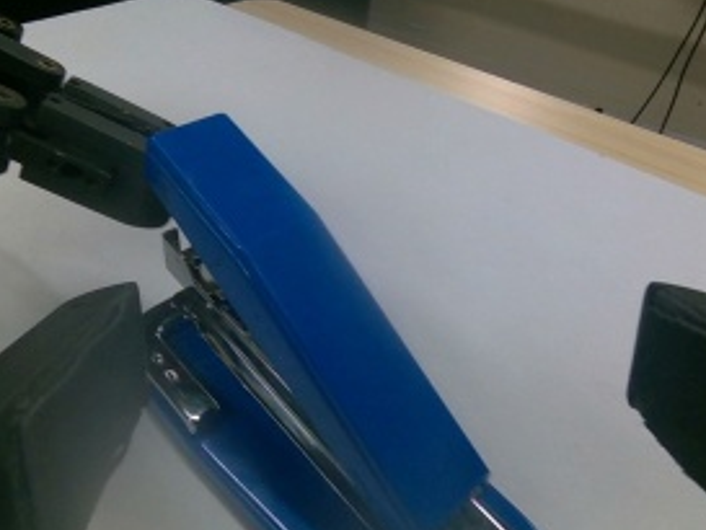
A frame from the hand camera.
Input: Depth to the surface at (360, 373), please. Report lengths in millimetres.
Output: 124 millimetres
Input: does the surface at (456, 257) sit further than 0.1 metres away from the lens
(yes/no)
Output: Yes
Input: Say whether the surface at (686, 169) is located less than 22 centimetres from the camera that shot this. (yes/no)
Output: No
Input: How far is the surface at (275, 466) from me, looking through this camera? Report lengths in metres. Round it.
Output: 0.15 metres
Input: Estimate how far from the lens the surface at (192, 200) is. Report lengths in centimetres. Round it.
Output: 13 centimetres
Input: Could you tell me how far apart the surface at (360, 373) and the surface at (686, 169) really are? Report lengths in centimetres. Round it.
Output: 31 centimetres
